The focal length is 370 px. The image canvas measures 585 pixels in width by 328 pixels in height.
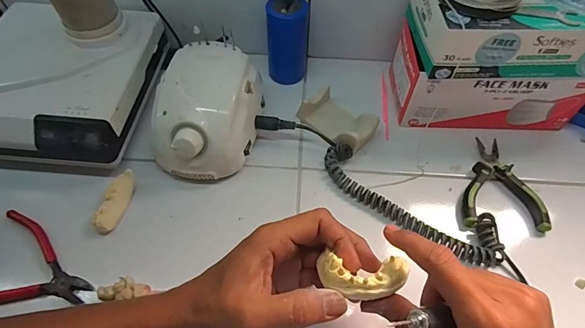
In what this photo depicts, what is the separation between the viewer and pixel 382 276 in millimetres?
263

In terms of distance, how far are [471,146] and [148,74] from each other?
1.306 ft

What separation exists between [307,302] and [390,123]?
279 millimetres

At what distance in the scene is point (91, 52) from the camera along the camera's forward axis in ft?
1.351

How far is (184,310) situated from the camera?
27.5cm

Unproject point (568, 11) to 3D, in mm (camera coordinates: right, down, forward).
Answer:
(261, -144, 349)

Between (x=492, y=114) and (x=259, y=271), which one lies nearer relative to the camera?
(x=259, y=271)

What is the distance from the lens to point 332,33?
80.2cm

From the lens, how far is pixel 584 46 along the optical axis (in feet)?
1.140

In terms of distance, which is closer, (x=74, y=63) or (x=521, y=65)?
(x=521, y=65)

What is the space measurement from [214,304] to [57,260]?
0.614ft

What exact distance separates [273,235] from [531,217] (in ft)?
0.928

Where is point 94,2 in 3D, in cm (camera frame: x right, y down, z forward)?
(-20.7, -16.9, 38.6)

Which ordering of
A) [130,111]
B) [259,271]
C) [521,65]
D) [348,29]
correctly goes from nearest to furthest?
[259,271]
[521,65]
[130,111]
[348,29]

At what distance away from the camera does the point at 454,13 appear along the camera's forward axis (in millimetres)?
342

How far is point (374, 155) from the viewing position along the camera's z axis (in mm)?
434

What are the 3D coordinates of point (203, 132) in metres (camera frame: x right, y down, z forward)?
(-0.089, -0.031, 0.368)

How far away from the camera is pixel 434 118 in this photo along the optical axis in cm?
43.6

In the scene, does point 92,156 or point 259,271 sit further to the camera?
point 92,156

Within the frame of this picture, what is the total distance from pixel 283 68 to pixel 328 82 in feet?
0.213

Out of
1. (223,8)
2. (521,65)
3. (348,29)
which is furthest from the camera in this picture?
(348,29)

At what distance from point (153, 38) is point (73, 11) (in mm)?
93

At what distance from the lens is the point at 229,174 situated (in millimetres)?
405
